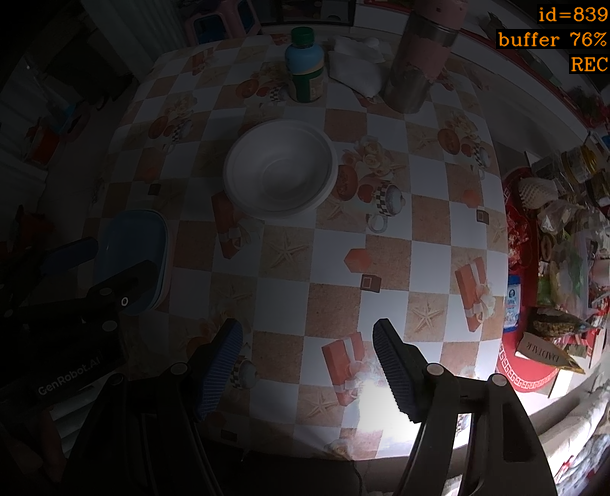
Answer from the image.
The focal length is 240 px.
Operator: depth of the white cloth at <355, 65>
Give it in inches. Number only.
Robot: 10.8
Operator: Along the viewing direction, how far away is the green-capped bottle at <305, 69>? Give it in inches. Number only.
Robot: 9.1
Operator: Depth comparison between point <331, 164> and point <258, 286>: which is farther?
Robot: point <258, 286>
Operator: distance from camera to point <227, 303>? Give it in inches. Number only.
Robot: 11.1
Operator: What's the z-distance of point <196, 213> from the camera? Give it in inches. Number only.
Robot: 11.5
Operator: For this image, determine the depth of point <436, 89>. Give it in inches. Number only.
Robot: 12.0
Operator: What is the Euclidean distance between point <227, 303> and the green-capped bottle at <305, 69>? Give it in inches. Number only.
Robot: 12.7
